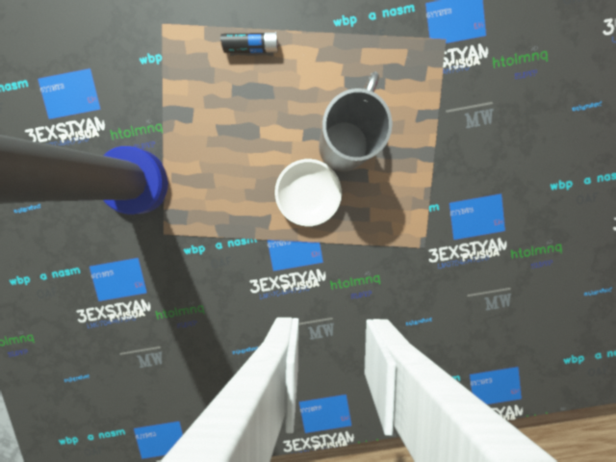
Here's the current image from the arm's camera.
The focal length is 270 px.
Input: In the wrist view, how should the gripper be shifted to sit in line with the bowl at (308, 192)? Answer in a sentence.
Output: Jog 1.1 centimetres to the left and 7.6 centimetres up.
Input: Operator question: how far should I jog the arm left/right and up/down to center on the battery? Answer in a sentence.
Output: Jog 8.4 centimetres to the left and 26.2 centimetres up.
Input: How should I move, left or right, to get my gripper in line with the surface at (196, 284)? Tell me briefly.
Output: From what I can see, left.
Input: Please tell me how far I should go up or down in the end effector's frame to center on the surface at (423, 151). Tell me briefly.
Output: About 13.2 centimetres up.
